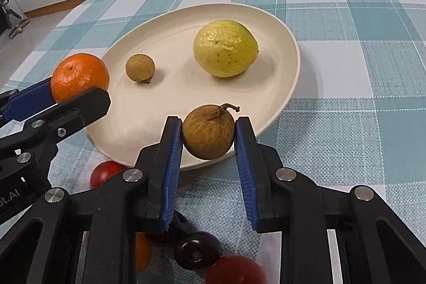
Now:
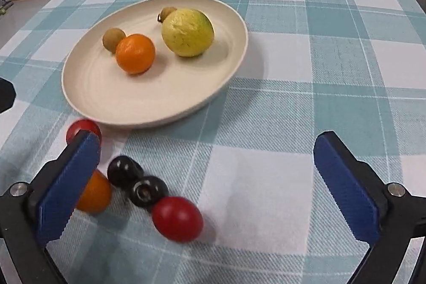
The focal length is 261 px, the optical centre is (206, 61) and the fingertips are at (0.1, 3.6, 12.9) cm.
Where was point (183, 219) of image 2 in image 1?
out of view
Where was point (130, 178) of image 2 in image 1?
[174, 234]
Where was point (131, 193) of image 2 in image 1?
[177, 253]
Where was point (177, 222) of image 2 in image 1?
out of view
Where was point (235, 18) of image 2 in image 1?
[278, 26]
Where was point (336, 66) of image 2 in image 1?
[394, 75]
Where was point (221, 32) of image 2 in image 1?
[263, 43]
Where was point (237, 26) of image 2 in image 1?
[282, 36]
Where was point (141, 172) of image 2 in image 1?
[187, 225]
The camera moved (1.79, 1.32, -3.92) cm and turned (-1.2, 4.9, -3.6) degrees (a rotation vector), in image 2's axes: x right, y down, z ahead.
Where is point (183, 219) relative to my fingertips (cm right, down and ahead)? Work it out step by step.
In image 1: out of view, so can't triangulate
Depth by eye ≈ 13.1 cm
Right of the camera ≈ -1.3 cm
Down from the camera ≈ 9.2 cm
Offset = (right, down, depth) - fingertips = (-1.3, 9.2, 13.1) - (0.1, 3.6, 12.9) = (-1.4, 5.6, 0.2) cm
Would closing now pinch that exact spot? no
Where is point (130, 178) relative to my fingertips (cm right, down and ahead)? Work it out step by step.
In image 1: (174, 234)
Lens distortion: too large to triangulate
Depth by eye ≈ 16.1 cm
Right of the camera ≈ -5.3 cm
Down from the camera ≈ 8.1 cm
Offset = (right, down, depth) - fingertips = (-5.3, 8.1, 16.1) - (0.1, 3.6, 12.9) = (-5.4, 4.5, 3.2) cm
Would closing now pinch that exact spot? no
